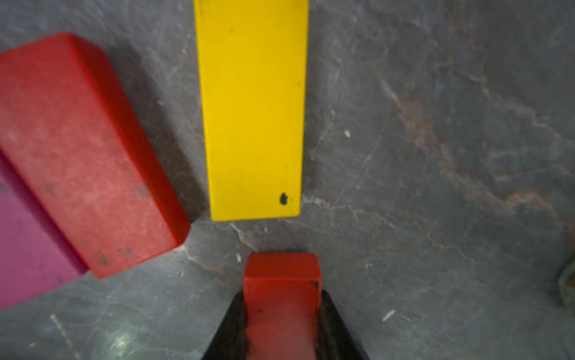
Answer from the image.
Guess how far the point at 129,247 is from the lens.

about 6.5 centimeters

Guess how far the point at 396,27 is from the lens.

about 7.8 centimeters

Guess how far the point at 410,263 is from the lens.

about 11.1 centimeters

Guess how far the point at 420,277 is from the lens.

about 11.5 centimeters

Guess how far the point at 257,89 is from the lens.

about 6.0 centimeters

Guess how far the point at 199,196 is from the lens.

about 7.9 centimeters

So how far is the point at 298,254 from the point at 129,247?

about 6.2 centimeters

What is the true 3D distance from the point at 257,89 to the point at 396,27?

about 5.8 centimeters

